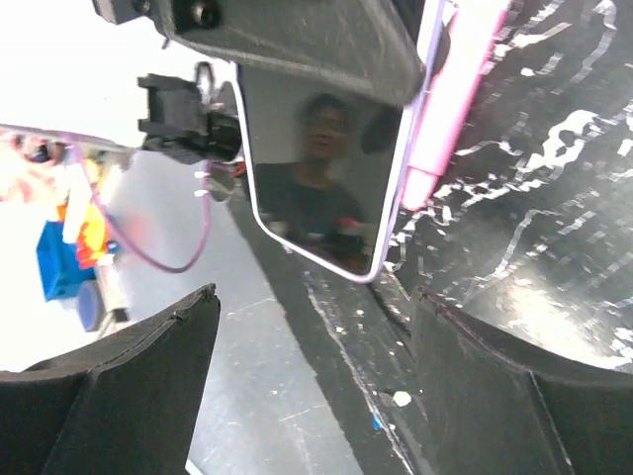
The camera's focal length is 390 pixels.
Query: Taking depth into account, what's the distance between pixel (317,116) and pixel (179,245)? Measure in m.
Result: 0.549
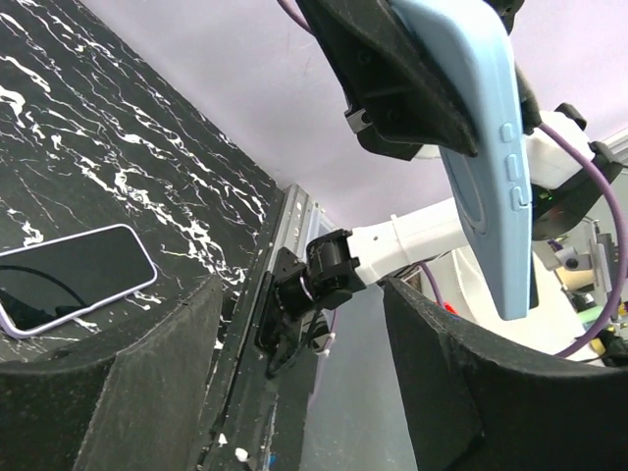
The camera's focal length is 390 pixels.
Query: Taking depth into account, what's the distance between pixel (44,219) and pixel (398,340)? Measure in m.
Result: 0.389
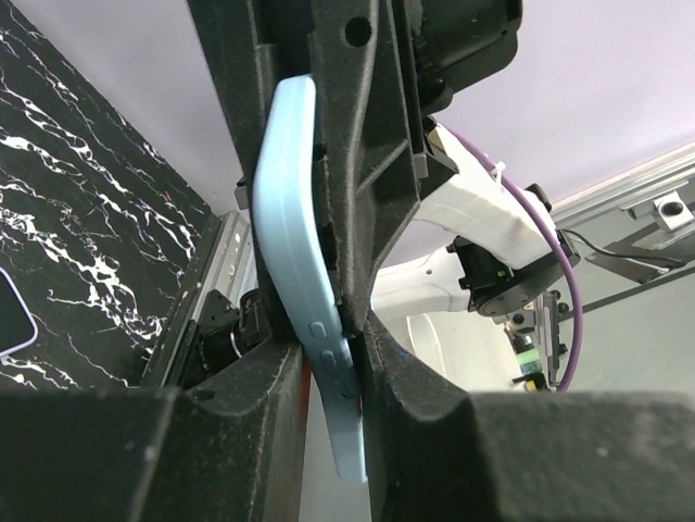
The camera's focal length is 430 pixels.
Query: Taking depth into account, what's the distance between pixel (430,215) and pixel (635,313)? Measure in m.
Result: 2.815
